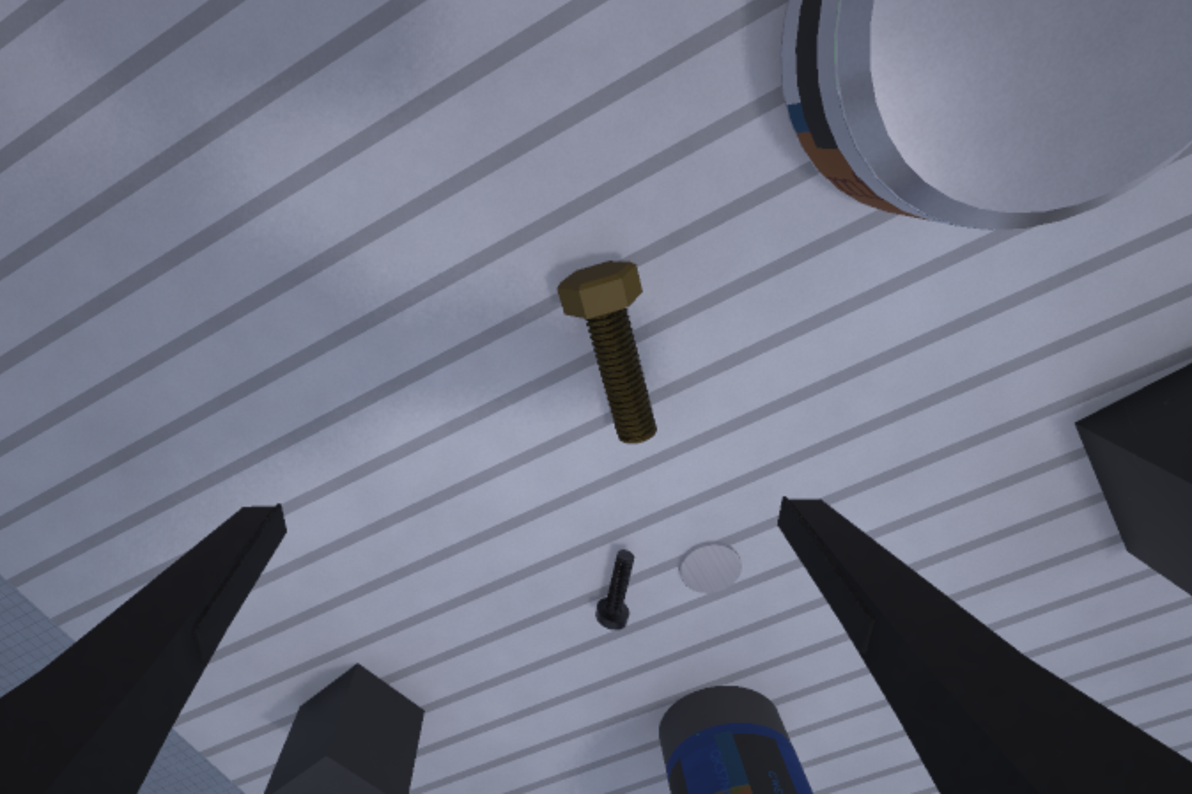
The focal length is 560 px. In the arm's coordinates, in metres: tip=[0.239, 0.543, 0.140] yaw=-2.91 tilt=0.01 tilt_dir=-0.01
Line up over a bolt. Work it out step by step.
Bolt: at (613, 341)
Where the gripper would land: (532, 379)
Error right in the picture: about 0.022 m
Error up in the picture: about 0.016 m
Picture right, in the arm's axes = (cos(yaw), sin(yaw)) = (cos(-2.91), sin(-2.91)) = (-0.973, -0.230)
Picture up, in the arm's axes = (-sin(yaw), cos(yaw)) = (0.230, -0.973)
Move = error right * picture right + error up * picture up = 0.022 * (-0.973, -0.230) + 0.016 * (0.230, -0.973) = (-0.018, -0.021) m
Goal = tip + move = (0.239, 0.543) + (-0.018, -0.021) = (0.221, 0.522) m
Length of the move = sqrt((-0.018)^2 + (-0.021)^2) = 0.028 m
Lined up to begin with (within 0.02 m)? 0.028 >= 0.02, so no
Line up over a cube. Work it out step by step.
Cube: at (351, 739)
Where the gripper would land: (532, 379)
Error right in the picture: about -0.062 m
Error up in the picture: about -0.120 m
Picture right, in the arm's axes = (cos(yaw), sin(yaw)) = (cos(-2.91), sin(-2.91)) = (-0.973, -0.230)
Picture up, in the arm's axes = (-sin(yaw), cos(yaw)) = (0.230, -0.973)
Move = error right * picture right + error up * picture up = -0.062 * (-0.973, -0.230) + (-0.120) * (0.230, -0.973) = (0.033, 0.131) m
Goal = tip + move = (0.239, 0.543) + (0.033, 0.131) = (0.272, 0.674) m
Length of the move = sqrt(0.033^2 + 0.131^2) = 0.135 m
Lined up to begin with (within 0.02 m)? 0.135 >= 0.02, so no
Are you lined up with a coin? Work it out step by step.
Coin: at (709, 568)
Where the gripper would land: (532, 379)
Error right in the picture: about 0.060 m
Error up in the picture: about -0.070 m
Picture right, in the arm's axes = (cos(yaw), sin(yaw)) = (cos(-2.91), sin(-2.91)) = (-0.973, -0.230)
Picture up, in the arm's axes = (-sin(yaw), cos(yaw)) = (0.230, -0.973)
Move = error right * picture right + error up * picture up = 0.060 * (-0.973, -0.230) + (-0.070) * (0.230, -0.973) = (-0.074, 0.054) m
Goal = tip + move = (0.239, 0.543) + (-0.074, 0.054) = (0.165, 0.597) m
Length of the move = sqrt((-0.074)^2 + 0.054^2) = 0.092 m
Lined up (within 0.02 m)? 0.092 >= 0.02, so no
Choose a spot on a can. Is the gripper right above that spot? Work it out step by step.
Can: at (1017, 68)
Where the gripper would land: (532, 379)
Error right in the picture: about 0.093 m
Error up in the picture: about 0.078 m
Picture right, in the arm's axes = (cos(yaw), sin(yaw)) = (cos(-2.91), sin(-2.91)) = (-0.973, -0.230)
Picture up, in the arm's axes = (-sin(yaw), cos(yaw)) = (0.230, -0.973)
Move = error right * picture right + error up * picture up = 0.093 * (-0.973, -0.230) + 0.078 * (0.230, -0.973) = (-0.073, -0.097) m
Goal = tip + move = (0.239, 0.543) + (-0.073, -0.097) = (0.166, 0.446) m
Length of the move = sqrt((-0.073)^2 + (-0.097)^2) = 0.121 m
Lined up (within 0.02 m)? 0.121 >= 0.02, so no
